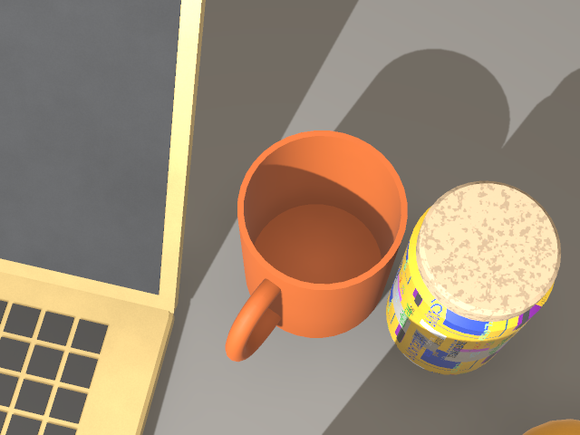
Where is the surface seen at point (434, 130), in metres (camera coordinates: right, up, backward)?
(0.087, 0.052, -0.592)

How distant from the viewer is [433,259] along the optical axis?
16.93 inches

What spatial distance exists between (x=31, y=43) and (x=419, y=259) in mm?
204

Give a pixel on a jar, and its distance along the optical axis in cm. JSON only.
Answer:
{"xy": [472, 276], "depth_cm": 42.7}

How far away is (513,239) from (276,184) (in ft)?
0.46

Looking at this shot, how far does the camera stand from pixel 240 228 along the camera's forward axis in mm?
465

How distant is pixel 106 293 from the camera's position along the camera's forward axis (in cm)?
53.9

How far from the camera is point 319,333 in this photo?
53.7 centimetres

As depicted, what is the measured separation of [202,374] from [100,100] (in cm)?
16.5

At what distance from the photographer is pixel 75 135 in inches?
19.02

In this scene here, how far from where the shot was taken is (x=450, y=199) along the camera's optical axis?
439mm

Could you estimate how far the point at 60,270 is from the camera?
1.757 feet

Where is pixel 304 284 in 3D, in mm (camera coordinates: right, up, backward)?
(7, -31, -457)

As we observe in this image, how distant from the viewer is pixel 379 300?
55.1 centimetres

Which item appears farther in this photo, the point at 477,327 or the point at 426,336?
the point at 426,336

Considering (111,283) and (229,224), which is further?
(229,224)

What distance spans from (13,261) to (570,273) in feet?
1.02

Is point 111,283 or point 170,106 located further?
point 111,283
